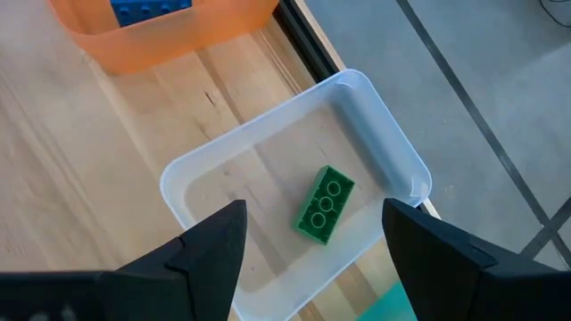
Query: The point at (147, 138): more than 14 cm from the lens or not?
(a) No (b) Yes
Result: b
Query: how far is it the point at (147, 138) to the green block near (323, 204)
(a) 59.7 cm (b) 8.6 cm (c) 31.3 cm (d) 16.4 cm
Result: d
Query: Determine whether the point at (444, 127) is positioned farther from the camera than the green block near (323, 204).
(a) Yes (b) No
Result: a
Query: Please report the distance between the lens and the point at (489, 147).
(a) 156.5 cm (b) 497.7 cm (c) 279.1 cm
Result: a
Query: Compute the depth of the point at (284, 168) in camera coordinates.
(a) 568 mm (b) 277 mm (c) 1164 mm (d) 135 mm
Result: b
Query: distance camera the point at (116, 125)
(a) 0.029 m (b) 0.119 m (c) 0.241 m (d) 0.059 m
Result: c
